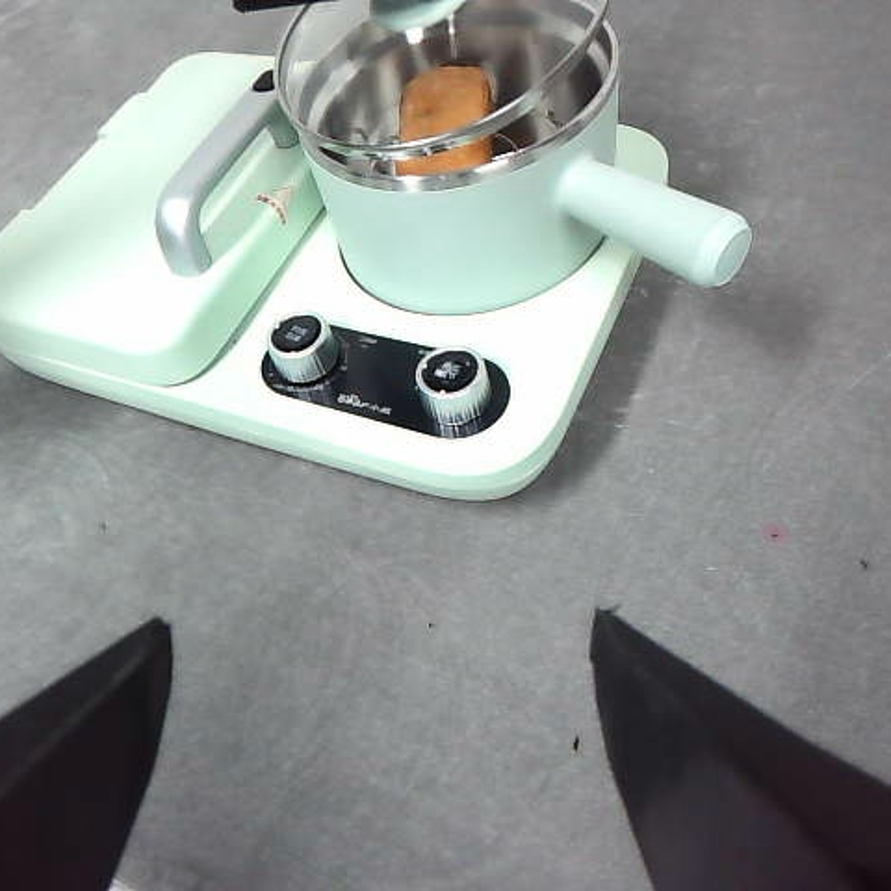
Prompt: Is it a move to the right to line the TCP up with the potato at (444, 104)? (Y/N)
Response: Y

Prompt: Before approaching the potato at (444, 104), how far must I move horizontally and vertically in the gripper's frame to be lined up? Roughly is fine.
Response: You'd move 3 cm right and 8 cm up.

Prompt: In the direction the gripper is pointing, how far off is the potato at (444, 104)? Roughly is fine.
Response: 32 cm along the approach axis.

